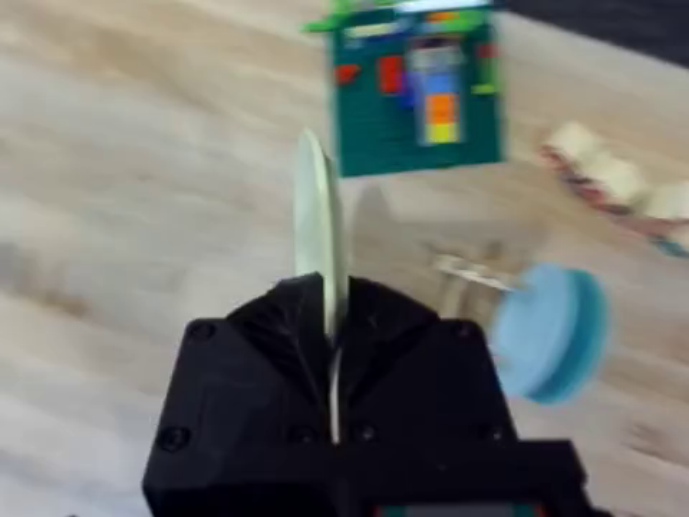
Distance of the spot at (500,293) from the lens in cm? 50.2 centimetres
For my depth test, please say which of the spot at (439,127) and the spot at (583,388) is the farther object. The spot at (583,388)
Tell me the distance between the camera and the spot at (491,422). Use cm. 12.4 centimetres
Looking at this photo, what's the depth of the spot at (675,81) in cm? 50.9 centimetres
